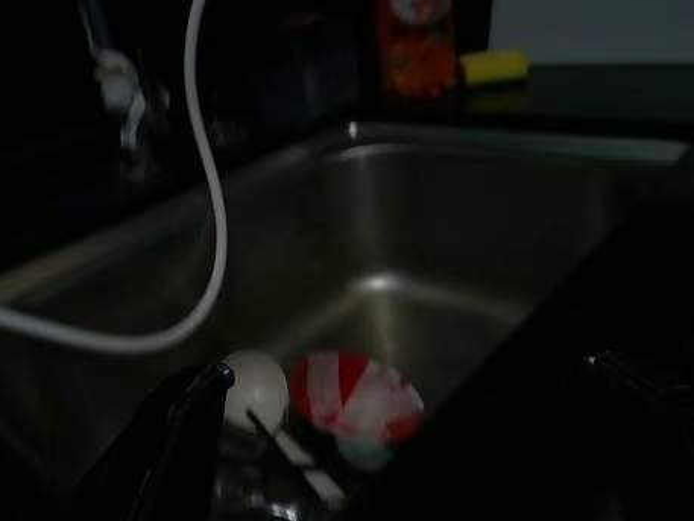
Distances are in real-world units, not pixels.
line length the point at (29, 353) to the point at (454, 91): 56.7 cm
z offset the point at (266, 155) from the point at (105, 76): 11.8 cm
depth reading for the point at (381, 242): 77.0 cm
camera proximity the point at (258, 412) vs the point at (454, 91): the point at (258, 412)
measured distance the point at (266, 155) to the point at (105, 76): 18.7 cm
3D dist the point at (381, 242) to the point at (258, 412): 26.8 cm
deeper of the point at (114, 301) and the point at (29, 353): the point at (114, 301)
